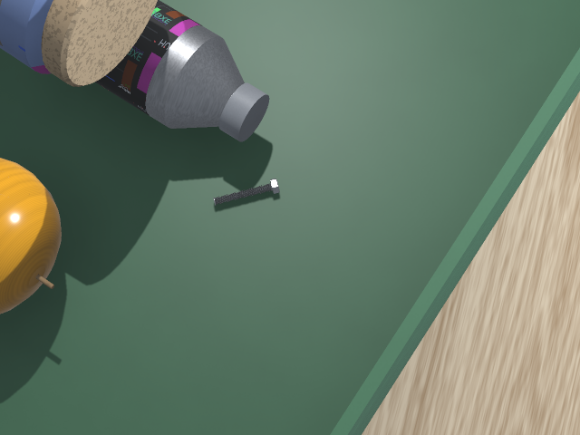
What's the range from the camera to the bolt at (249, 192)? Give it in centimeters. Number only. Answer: 54.1
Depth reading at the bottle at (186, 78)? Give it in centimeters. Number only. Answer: 51.1
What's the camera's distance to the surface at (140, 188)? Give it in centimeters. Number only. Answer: 54.9
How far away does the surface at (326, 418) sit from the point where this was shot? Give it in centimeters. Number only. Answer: 50.3
